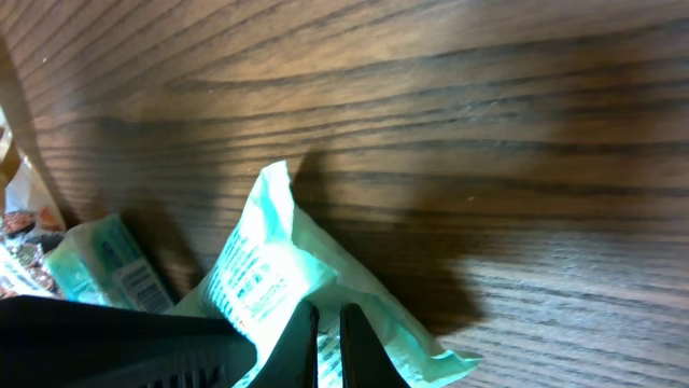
- Do I correct left or right to get aligned with the green packet seen at (99, 265)? Tell me briefly.
- Left, as far as I can tell.
- Is the gripper going to be short of the green packet seen at (99, 265) even after moving 4cm in the direction it points? Return a boolean.
- true
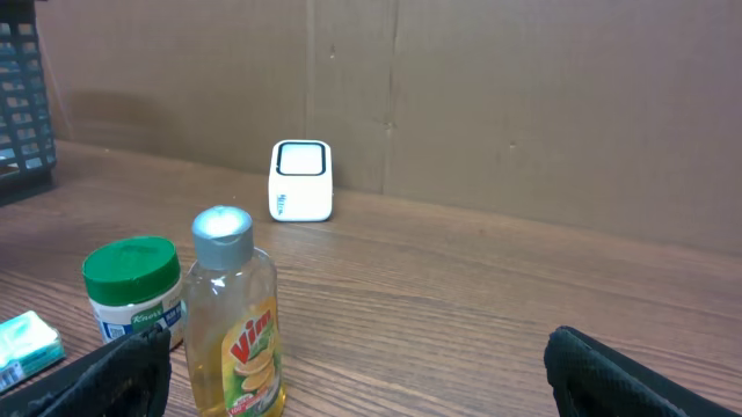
- Do I correct left or right to get aligned with the bottle seen at (233, 341)? Tell me briefly.
- Left, as far as I can tell.
- Is the gripper going to be short of the bottle seen at (233, 341) even after moving 7.5cm in the direction it points? Return a boolean.
- true
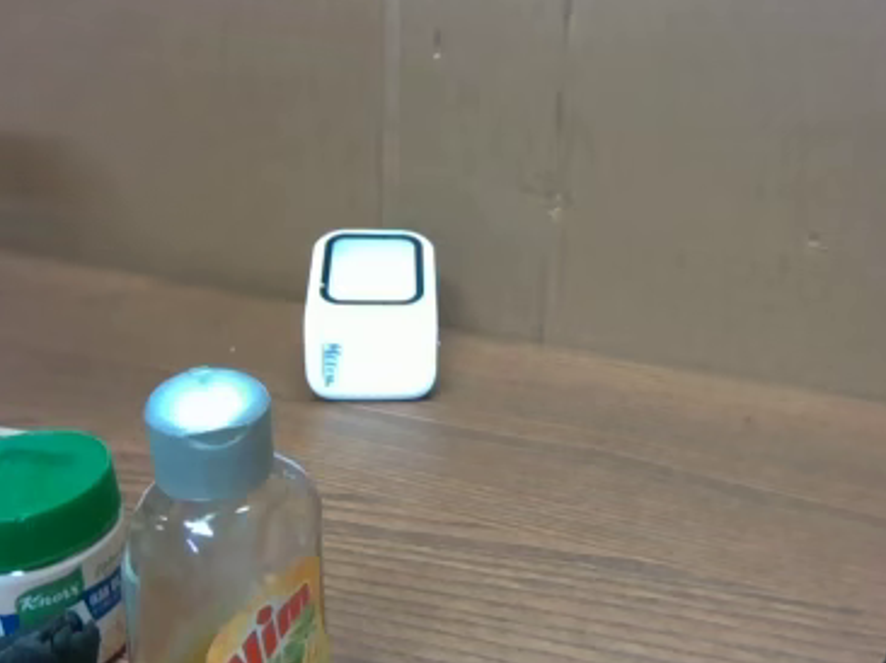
- Do I correct left or right to get aligned with the bottle seen at (223, 591)? Tell me briefly.
- Left, as far as I can tell.
- Is the gripper going to be short of the bottle seen at (223, 591) even after moving 24cm in the direction it points? Return a boolean.
- false
